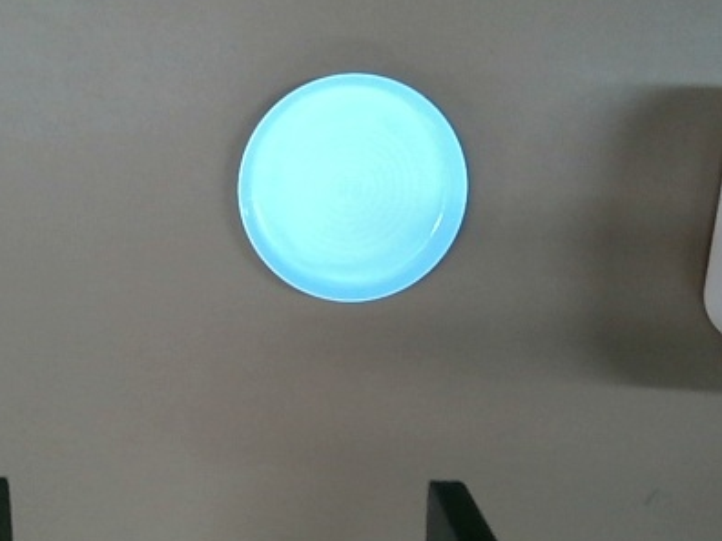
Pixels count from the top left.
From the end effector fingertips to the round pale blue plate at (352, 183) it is 45.0 centimetres.
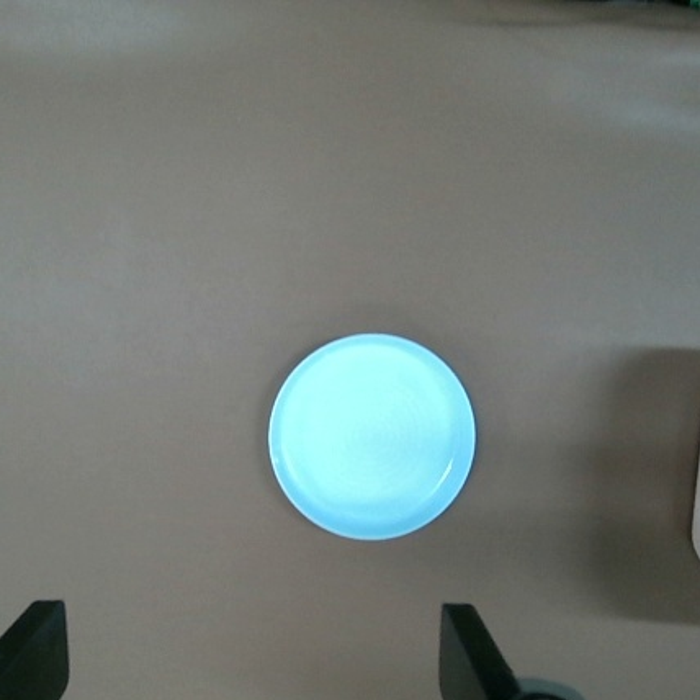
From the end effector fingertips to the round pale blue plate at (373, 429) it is 43.2 centimetres.
